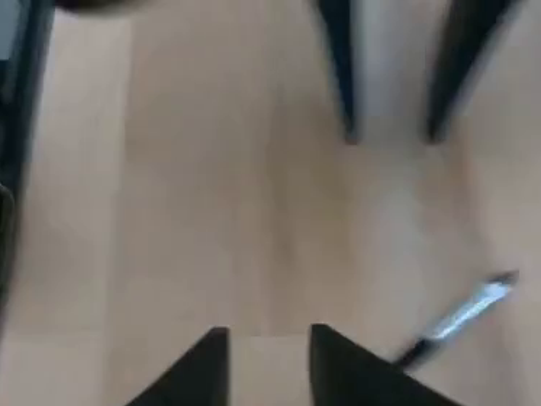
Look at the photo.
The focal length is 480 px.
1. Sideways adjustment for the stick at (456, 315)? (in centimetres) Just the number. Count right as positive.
+6.9
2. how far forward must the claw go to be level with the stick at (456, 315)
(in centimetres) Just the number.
4.9
